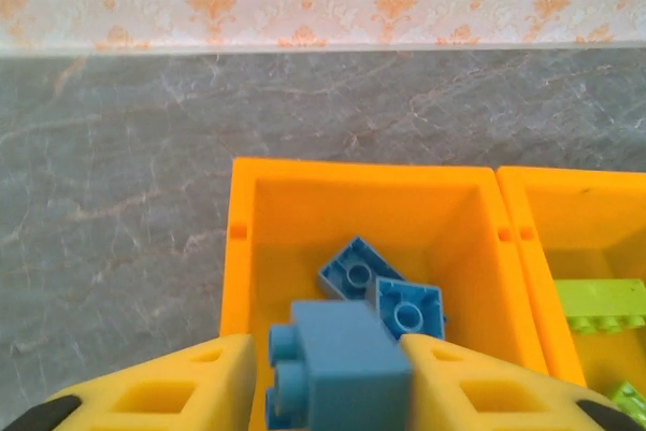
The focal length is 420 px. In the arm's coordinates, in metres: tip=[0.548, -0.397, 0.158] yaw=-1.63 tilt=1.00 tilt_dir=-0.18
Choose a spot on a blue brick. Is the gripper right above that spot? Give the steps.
Blue brick: at (342, 374)
Where the gripper would land: (325, 354)
Error right in the picture ≈ 0.000 m
Error up in the picture ≈ -0.006 m
Picture right, in the arm's axes = (cos(yaw), sin(yaw)) = (cos(-1.63), sin(-1.63)) = (-0.059, -0.998)
Picture up, in the arm's axes = (-sin(yaw), cos(yaw)) = (0.998, -0.059)
Move = error right × picture right + error up × picture up = 0.000 × (-0.059, -0.998) + (-0.006) × (0.998, -0.059) = (-0.006, 0.000) m
Goal = tip + move = (0.548, -0.397) + (-0.006, 0.000) = (0.542, -0.397) m
Distance to move = √((-0.006)² + 0.000²) = 0.006 m
Lined up (within 0.02 m)? 0.006 < 0.02, so yes
